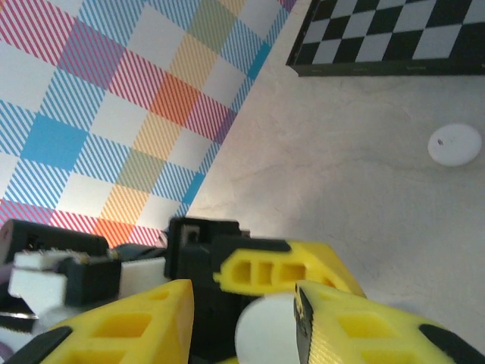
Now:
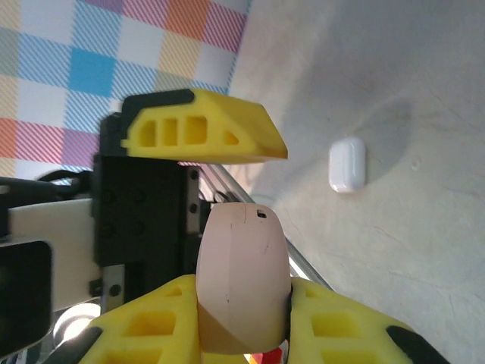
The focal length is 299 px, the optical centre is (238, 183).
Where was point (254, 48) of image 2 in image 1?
[241, 155]
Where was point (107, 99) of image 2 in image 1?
[67, 173]
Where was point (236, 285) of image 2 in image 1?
out of view
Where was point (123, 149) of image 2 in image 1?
moved
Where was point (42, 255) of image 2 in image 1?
moved
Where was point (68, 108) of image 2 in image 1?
[15, 178]
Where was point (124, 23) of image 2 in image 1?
[106, 99]
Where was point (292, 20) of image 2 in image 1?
[292, 156]
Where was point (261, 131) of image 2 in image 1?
moved
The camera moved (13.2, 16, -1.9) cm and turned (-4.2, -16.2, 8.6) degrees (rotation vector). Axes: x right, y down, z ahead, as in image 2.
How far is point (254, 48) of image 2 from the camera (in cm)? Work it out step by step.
Same point in image 1: (241, 155)
Lens distortion: small
Without the rotation = (241, 155) rotated by (4.2, 16.2, -8.6) degrees = (322, 124)
Disparity in y = 124 - 48 = 76 px
Pixels from centre = 124 - 183 = -59 px
Depth = (focal length · move down - pixels from centre · move ahead) / disparity = (299 · 16 - (-59) · (-1.9)) / 76 = (4784 - 112.1) / 76 = 4671.9 / 76 = 61.5 cm
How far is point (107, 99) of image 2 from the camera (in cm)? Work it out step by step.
Same point in image 1: (67, 173)
Lens distortion: small
Without the rotation = (67, 173) rotated by (4.2, 16.2, -8.6) degrees = (164, 170)
Disparity in y = 170 - 99 = 71 px
Pixels from centre = 170 - 183 = -13 px
Depth = (focal length · move down - pixels from centre · move ahead) / disparity = (299 · 16 - (-13) · (-1.9)) / 71 = (4784 - 24.7) / 71 = 4759.3 / 71 = 67.0 cm
